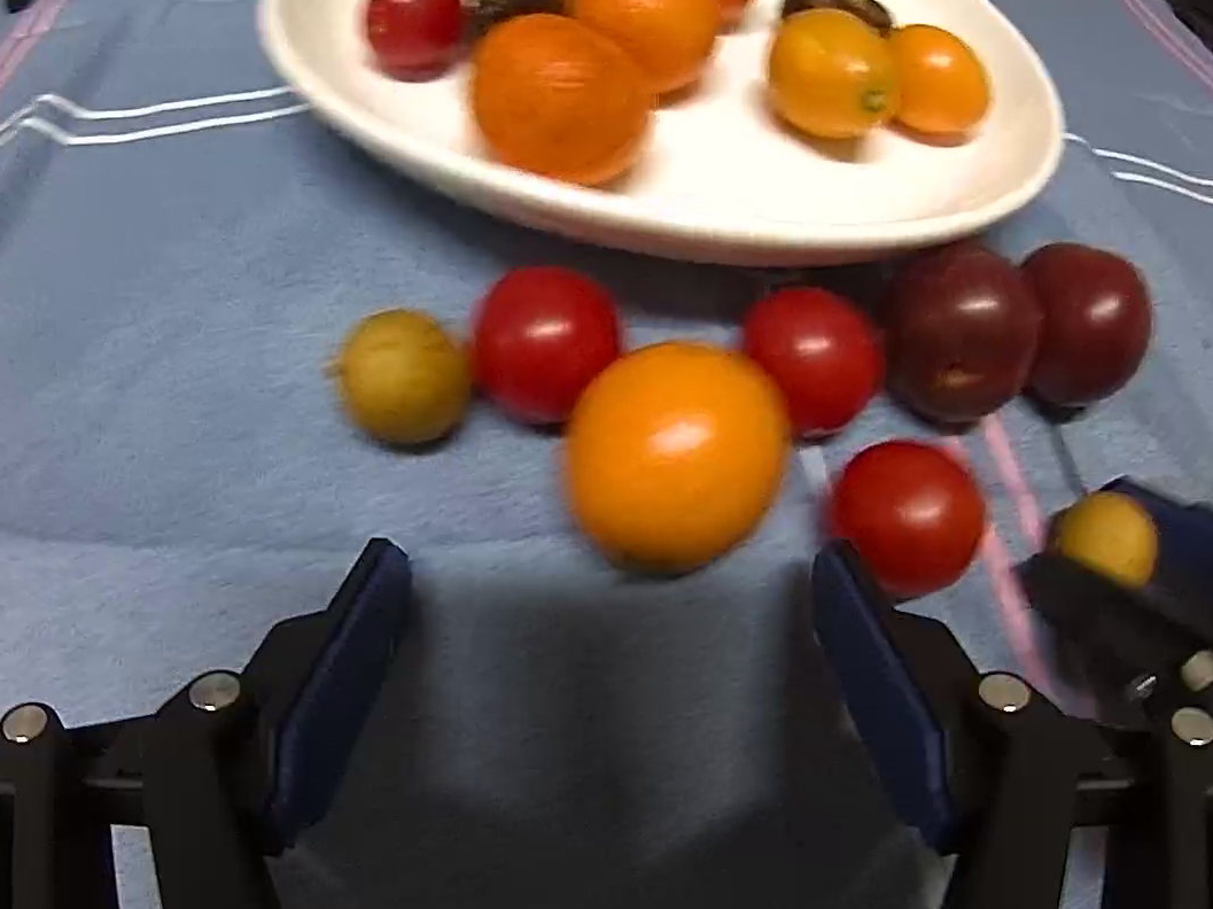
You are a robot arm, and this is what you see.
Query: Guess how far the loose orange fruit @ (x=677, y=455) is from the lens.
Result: That's 10.7 centimeters.
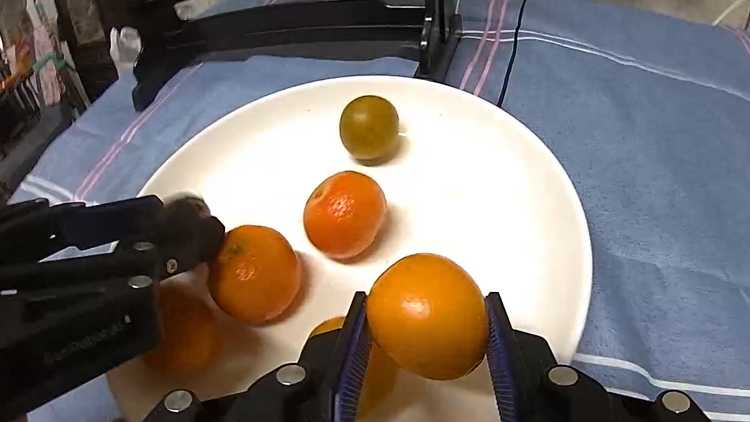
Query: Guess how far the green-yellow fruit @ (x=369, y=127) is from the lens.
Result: That's 21.8 centimeters.
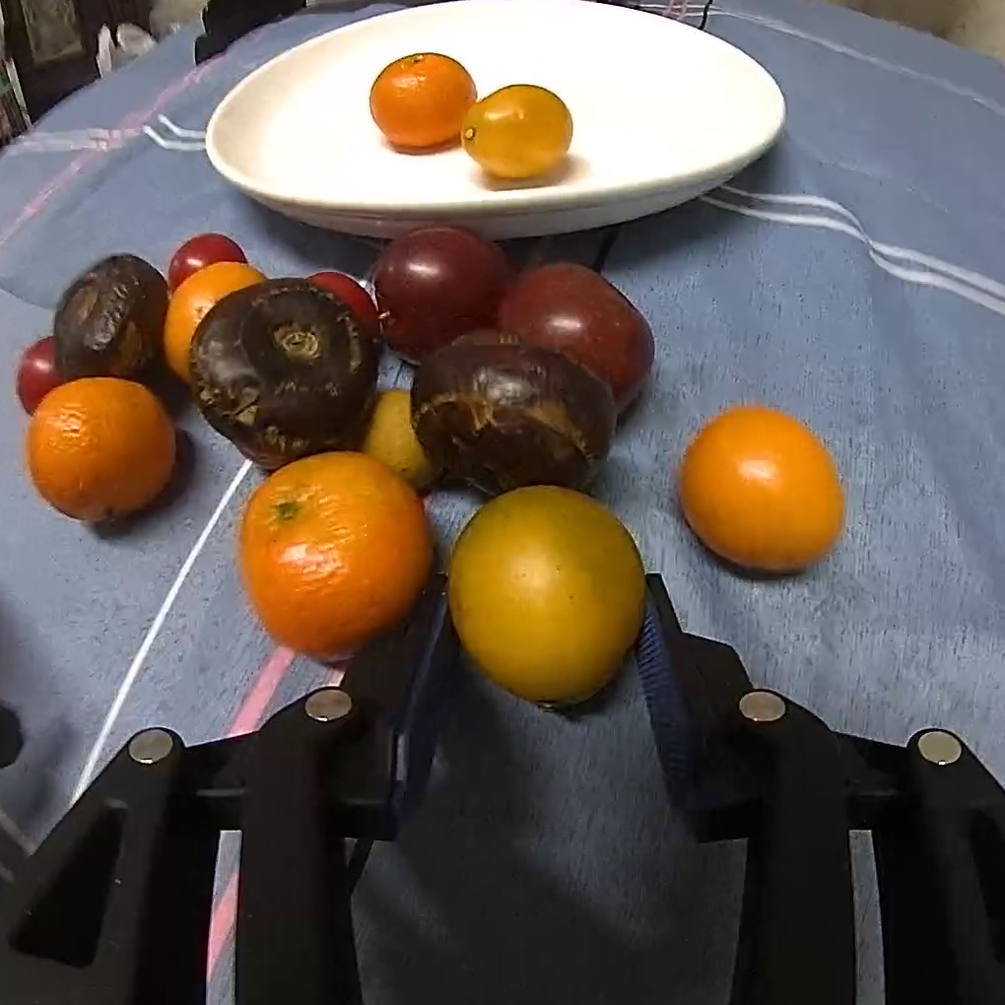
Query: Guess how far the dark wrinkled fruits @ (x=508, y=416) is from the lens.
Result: That's 11.0 centimeters.
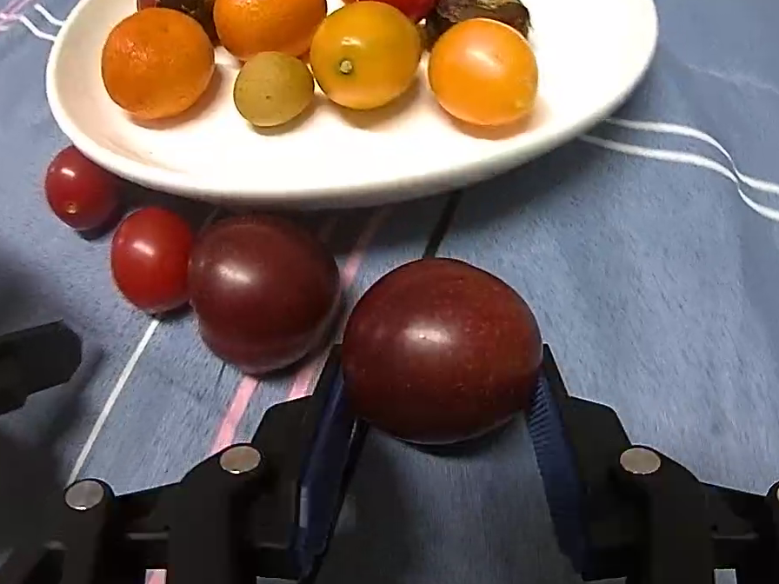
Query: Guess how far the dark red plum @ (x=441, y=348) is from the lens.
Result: That's 9.4 centimeters.
